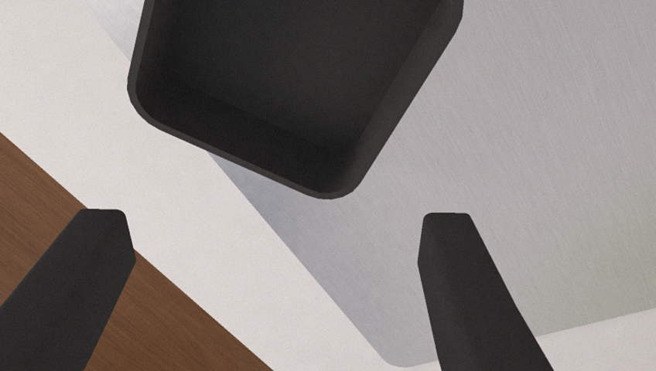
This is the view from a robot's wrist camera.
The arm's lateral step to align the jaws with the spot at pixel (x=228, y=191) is 47 millimetres to the left.
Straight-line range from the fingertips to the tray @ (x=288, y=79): 157 millimetres.
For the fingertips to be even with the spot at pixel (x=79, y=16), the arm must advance 173 millimetres.
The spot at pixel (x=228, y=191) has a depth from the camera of 307 millimetres.
